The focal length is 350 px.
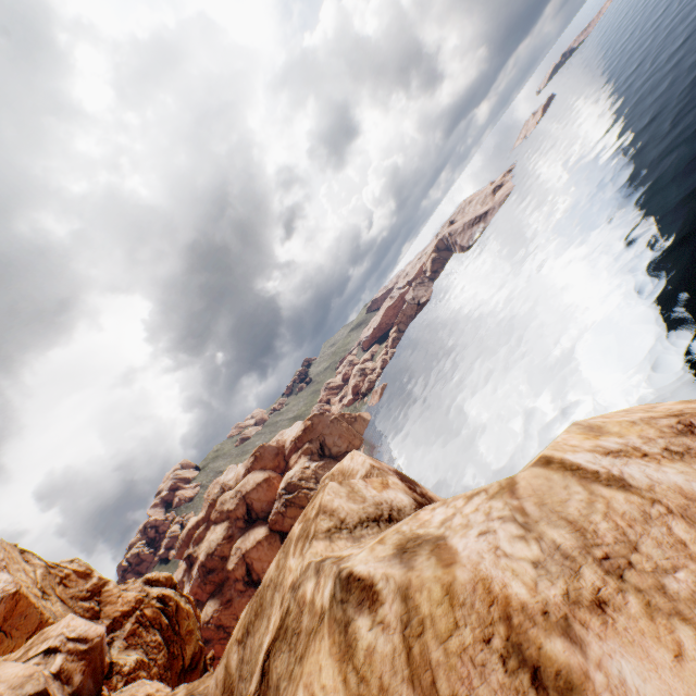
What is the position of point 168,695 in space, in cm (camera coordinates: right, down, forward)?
(-246, 475, 475)

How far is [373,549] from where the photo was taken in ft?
7.54

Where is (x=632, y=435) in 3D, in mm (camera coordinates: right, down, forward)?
(1816, 559, 2223)

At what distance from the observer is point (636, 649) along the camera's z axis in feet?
4.06

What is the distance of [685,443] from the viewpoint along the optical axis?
6.55 ft

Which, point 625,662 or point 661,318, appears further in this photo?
point 661,318

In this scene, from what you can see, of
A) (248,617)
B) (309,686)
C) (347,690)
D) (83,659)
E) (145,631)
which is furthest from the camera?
(145,631)

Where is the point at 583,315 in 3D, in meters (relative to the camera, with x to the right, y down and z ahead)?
(34.29, -4.67, 50.69)

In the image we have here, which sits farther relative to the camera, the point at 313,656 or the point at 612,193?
the point at 612,193

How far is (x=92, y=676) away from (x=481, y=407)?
6005 cm

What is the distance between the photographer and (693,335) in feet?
110

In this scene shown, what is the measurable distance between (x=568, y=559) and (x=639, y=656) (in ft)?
1.20

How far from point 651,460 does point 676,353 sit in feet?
145

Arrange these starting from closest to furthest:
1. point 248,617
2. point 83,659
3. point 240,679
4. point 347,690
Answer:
point 347,690 → point 240,679 → point 248,617 → point 83,659

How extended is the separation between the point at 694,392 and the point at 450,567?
41.5m

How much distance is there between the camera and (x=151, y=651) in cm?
3516

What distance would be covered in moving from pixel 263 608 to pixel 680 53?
120394 millimetres

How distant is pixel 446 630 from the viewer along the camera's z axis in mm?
1522

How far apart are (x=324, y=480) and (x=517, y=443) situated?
161 ft

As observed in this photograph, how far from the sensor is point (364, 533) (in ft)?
10.9

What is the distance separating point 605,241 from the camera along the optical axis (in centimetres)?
5712

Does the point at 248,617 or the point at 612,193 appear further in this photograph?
the point at 612,193

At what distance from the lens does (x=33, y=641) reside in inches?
381
